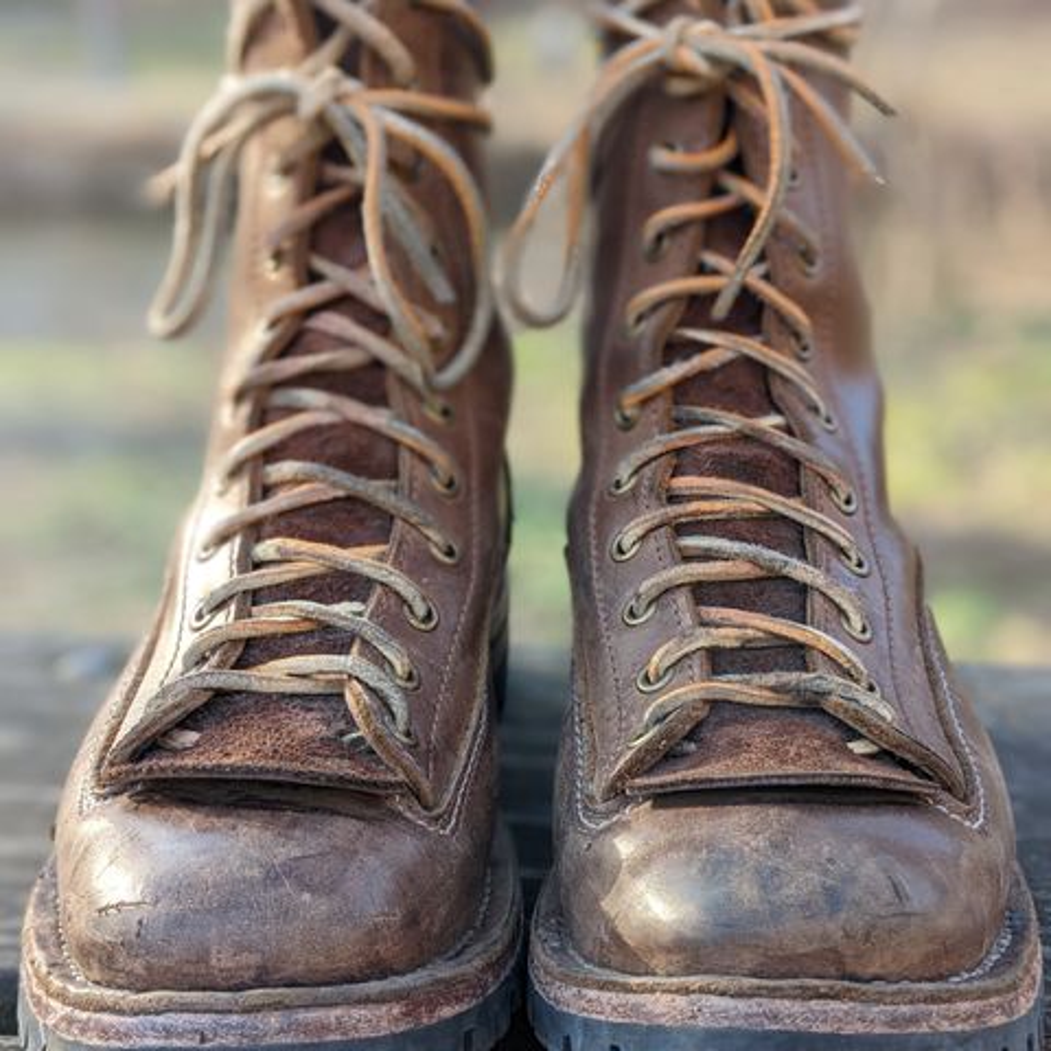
For this image, determine the depth of the boot toe cap at (784, 892). In m, please.
=> around 0.584 metres
Say whether the point at (395, 340) sits closer to the lens than the point at (992, 887) does. (Y/N)
=> N
From where this photo was taken, how far away is the point at (467, 664), in m?
=> around 0.669 metres
How far into the scene is the point at (640, 644), counting from the camera, in m?
=> around 0.647 metres
